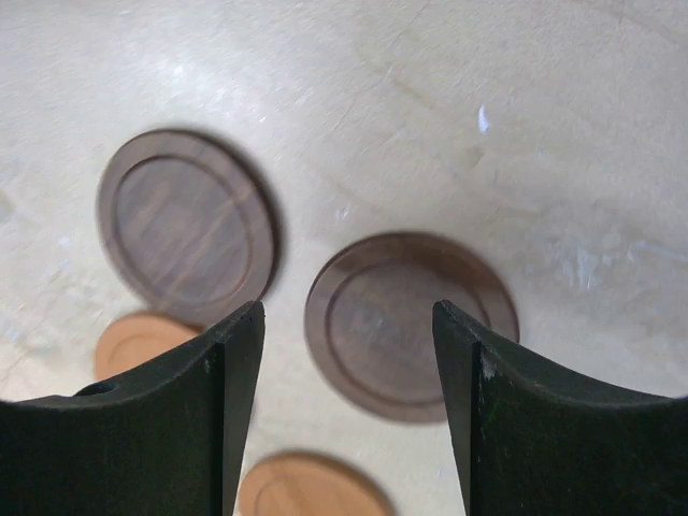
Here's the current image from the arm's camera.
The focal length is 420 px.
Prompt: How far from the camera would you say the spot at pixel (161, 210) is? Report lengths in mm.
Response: 188

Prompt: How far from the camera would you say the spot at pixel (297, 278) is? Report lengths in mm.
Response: 188

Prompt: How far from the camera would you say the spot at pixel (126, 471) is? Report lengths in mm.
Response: 61

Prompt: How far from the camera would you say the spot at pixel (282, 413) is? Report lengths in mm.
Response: 217

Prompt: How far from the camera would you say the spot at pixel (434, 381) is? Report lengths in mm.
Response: 181

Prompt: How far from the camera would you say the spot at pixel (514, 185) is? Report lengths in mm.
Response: 153

